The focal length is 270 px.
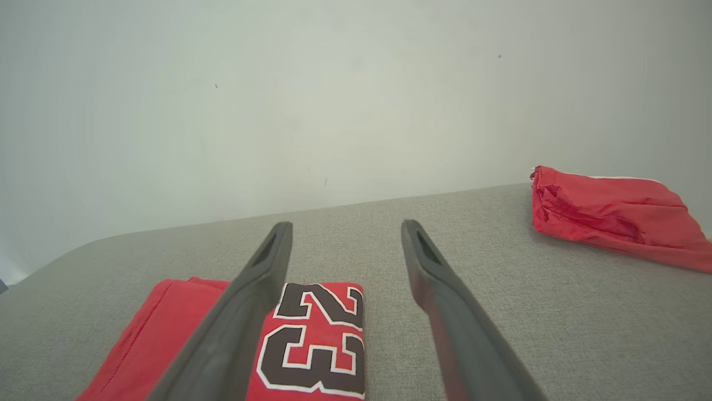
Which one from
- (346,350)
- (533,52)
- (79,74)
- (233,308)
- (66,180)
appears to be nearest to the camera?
(233,308)

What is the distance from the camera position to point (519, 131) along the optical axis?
22.26 inches

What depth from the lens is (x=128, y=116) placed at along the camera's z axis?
24.27 inches

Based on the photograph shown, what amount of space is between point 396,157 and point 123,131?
649mm

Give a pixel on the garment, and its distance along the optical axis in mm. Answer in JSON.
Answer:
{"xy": [311, 340], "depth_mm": 201}

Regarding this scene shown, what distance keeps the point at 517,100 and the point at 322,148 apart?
0.414 meters

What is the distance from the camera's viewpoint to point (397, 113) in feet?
1.871

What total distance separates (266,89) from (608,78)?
68.0 centimetres

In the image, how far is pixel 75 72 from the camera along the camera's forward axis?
58.1cm

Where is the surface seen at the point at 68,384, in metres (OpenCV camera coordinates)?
(-0.269, 0.152, 0.236)

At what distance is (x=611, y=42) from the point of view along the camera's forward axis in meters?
0.482

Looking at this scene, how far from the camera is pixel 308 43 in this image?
52.8 centimetres

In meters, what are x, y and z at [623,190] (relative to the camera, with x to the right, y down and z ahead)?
(0.316, -0.036, 0.313)

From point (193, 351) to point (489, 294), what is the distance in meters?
0.250

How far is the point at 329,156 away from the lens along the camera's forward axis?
62.2cm

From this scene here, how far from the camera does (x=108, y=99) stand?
23.70 inches

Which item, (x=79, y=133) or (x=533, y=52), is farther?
(x=79, y=133)

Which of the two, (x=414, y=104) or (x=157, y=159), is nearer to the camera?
(x=414, y=104)
